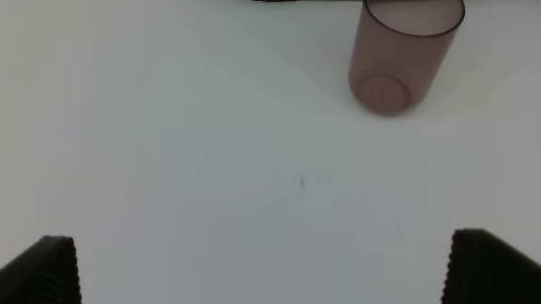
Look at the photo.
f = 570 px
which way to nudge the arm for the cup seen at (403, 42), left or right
right

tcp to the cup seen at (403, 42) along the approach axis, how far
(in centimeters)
25.6

